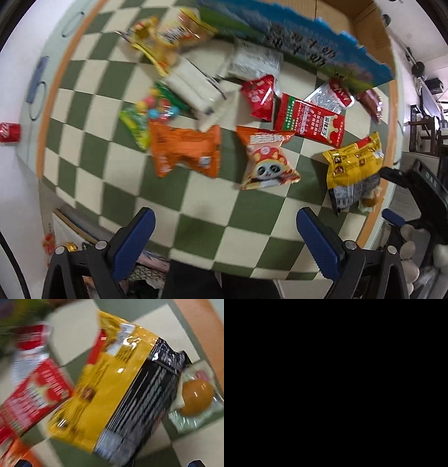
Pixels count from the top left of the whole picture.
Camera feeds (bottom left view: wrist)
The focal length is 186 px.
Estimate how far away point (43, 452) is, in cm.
26.5
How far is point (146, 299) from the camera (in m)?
0.190
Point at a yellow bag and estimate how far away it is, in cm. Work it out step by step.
Location: (111, 390)
Endpoints: (91, 452), (148, 330)
Size in pixels = √((148 − 91)² + (452 − 330)²) = 135 px
Real size ≈ 15.0 cm
Depth = focal length × real size ÷ size in pixels = 186 × 15.0 ÷ 135 = 20.7 cm
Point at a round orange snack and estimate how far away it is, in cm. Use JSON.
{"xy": [196, 393], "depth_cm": 18.6}
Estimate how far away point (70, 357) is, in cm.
22.8
